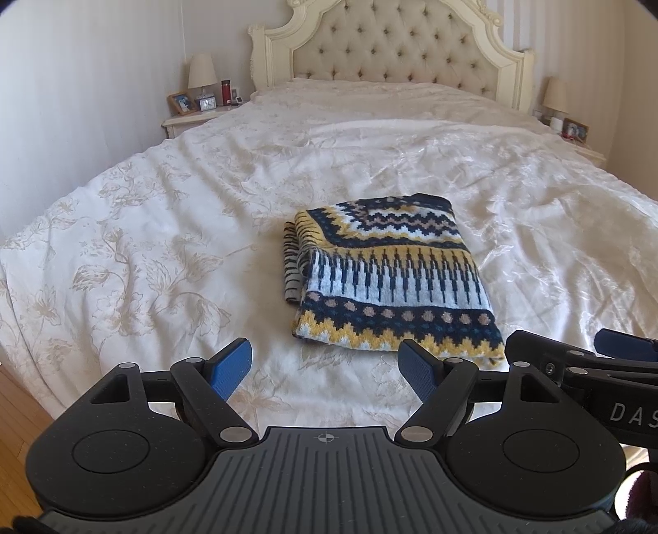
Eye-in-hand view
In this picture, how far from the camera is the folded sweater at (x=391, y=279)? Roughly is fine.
11 in
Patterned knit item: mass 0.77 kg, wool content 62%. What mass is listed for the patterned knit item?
The listed mass is 0.77 kg.
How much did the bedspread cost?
Can't tell from the photo.
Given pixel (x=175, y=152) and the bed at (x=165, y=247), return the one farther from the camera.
pixel (x=175, y=152)
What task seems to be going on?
Folding a patterned knit garment on a bed.
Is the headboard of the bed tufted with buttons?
Yes, the headboard has a button-tufted panel.
